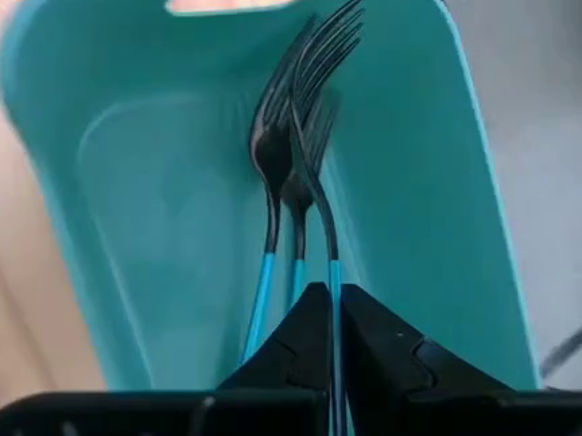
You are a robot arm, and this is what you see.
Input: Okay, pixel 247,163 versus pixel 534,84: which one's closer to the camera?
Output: That would be pixel 247,163.
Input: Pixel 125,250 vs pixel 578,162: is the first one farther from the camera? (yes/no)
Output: No
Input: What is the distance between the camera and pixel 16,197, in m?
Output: Maybe 0.157 m.
